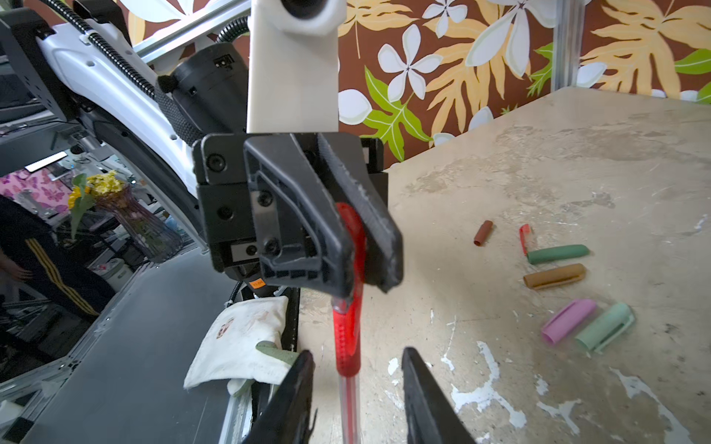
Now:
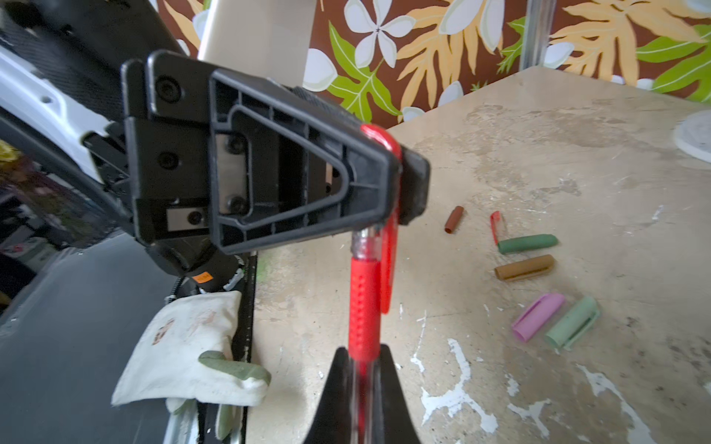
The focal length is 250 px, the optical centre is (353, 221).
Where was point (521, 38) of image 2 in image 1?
[550, 62]
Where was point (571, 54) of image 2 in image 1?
[604, 73]
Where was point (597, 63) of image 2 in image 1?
[634, 79]
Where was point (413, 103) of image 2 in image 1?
[443, 129]
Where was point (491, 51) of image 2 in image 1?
[519, 77]
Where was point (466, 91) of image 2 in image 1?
[495, 115]
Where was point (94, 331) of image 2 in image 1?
[168, 330]
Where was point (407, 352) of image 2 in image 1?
[438, 352]
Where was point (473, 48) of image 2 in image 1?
[501, 76]
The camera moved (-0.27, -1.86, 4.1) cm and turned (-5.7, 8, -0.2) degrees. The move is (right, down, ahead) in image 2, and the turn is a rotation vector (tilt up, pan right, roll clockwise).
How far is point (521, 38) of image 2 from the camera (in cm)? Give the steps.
Same point in image 1: (550, 62)
Lens distortion: small, but non-square pixels can throw off triangulation
Depth by eye: about 59.8 cm
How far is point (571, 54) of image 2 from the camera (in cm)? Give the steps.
Same point in image 1: (604, 73)
Lens distortion: small, but non-square pixels can throw off triangulation
Depth by eye: about 54.5 cm
